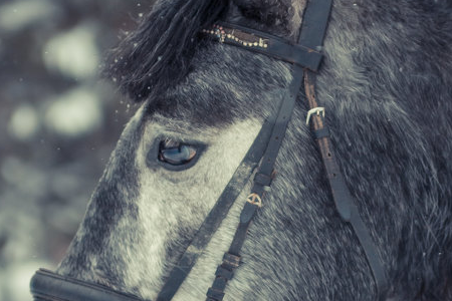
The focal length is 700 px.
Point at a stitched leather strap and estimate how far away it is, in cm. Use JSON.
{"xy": [345, 194], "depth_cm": 70.6}
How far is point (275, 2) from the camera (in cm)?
71.0
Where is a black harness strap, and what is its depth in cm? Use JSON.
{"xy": [277, 134], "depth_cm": 69.8}
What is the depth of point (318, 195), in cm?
71.3
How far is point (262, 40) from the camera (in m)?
0.719
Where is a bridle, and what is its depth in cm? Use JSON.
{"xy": [215, 217], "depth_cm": 69.5}
